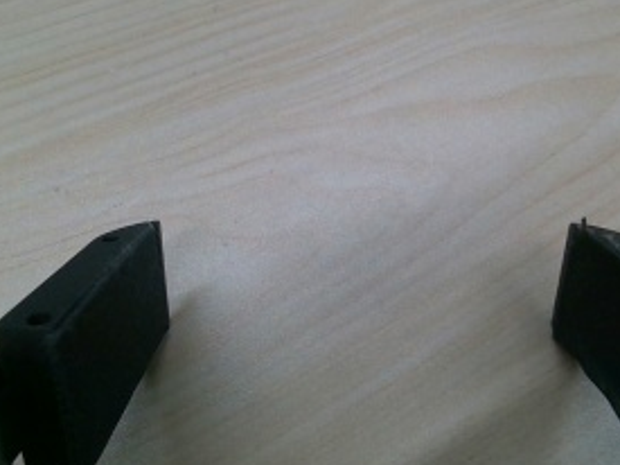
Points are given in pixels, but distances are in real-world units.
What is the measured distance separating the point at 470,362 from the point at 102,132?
107 mm

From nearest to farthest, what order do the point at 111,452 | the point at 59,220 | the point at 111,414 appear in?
the point at 111,414 < the point at 111,452 < the point at 59,220

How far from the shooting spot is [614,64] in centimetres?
13.5

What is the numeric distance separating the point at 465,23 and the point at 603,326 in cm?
10.2

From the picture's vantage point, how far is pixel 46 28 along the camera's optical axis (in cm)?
14.9

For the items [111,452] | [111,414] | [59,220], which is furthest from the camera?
[59,220]

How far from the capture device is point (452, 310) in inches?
4.11

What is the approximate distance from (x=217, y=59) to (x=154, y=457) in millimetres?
104

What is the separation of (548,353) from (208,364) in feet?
0.230

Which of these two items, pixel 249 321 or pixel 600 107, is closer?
pixel 249 321

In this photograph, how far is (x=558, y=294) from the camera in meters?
0.098

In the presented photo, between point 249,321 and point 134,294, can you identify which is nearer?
point 134,294

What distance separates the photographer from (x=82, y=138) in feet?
0.423

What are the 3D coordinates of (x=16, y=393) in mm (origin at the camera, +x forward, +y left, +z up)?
(63, 37, -20)

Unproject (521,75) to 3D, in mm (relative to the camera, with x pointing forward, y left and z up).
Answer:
(135, -59, 44)

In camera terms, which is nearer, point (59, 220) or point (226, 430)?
point (226, 430)

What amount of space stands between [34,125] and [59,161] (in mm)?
16

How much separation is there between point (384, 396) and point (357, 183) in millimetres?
50

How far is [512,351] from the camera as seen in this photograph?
0.329 feet

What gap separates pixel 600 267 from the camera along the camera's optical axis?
7.8cm

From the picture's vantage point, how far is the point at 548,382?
9.7 cm

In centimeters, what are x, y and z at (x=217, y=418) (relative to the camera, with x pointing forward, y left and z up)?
(9.6, 1.8, -3.6)

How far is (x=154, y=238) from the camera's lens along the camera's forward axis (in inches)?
3.41
